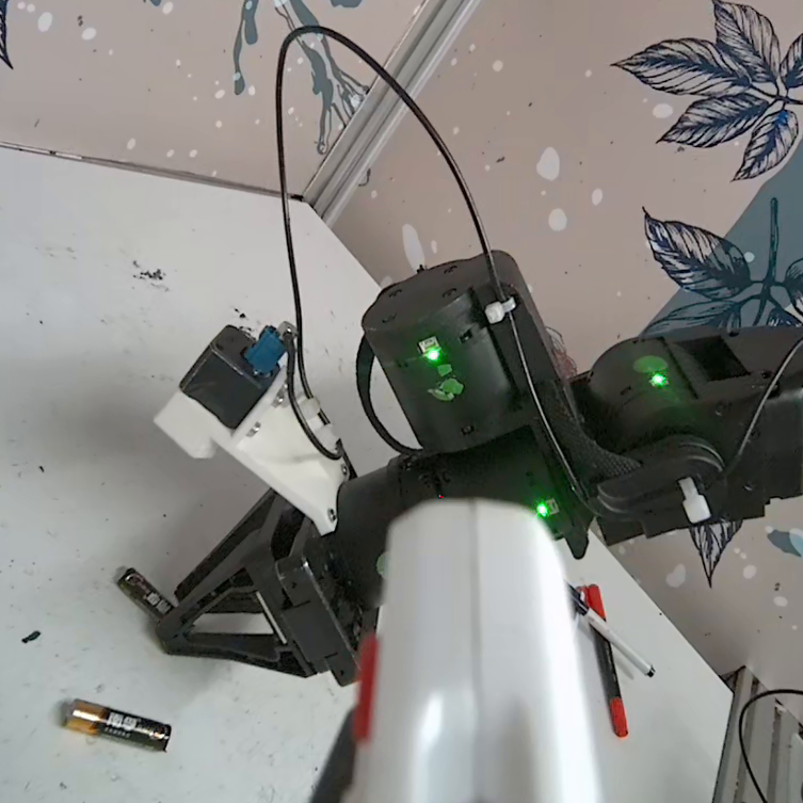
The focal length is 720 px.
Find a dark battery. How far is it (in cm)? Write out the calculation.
Location: (85, 718)
Edge pixels: (65, 711), (169, 739)
Span in the image = √((169 − 65)² + (739 − 711)²) = 108 px
Real span ≈ 4.5 cm
Distance from the camera = focal length × real span / span in the image = 720 × 4.5 / 108 = 30.0 cm
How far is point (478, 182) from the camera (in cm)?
88.1
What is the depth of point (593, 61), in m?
0.805
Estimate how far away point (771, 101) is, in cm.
71.7
